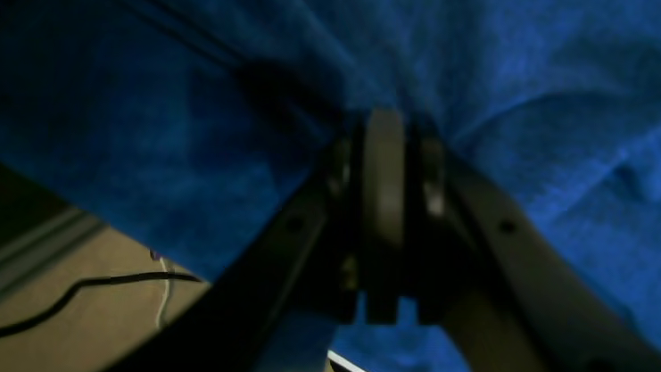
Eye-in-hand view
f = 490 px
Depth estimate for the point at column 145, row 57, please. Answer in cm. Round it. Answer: 16 centimeters
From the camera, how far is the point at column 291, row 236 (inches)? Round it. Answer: 3 inches
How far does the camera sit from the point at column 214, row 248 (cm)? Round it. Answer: 16 centimeters
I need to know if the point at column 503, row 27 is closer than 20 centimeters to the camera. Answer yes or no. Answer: yes
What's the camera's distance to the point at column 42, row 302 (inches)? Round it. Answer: 44 inches
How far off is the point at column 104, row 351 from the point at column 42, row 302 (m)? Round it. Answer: 0.16 meters
